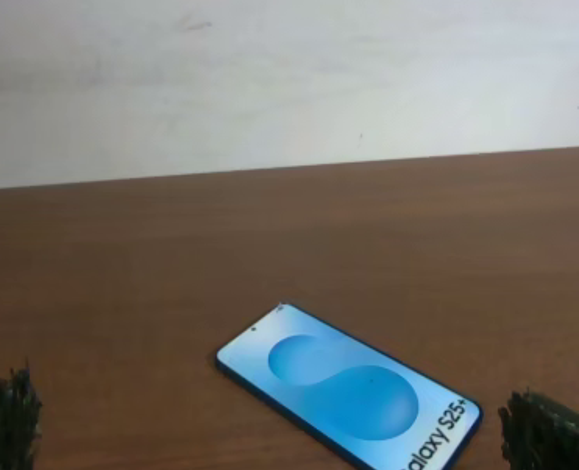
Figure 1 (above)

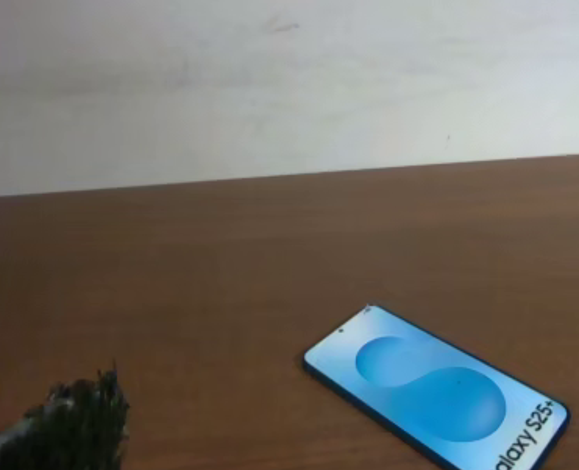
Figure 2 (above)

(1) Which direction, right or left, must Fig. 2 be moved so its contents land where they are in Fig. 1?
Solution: left
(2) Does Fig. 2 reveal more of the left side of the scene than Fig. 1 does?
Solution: yes
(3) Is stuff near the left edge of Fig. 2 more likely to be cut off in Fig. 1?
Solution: yes
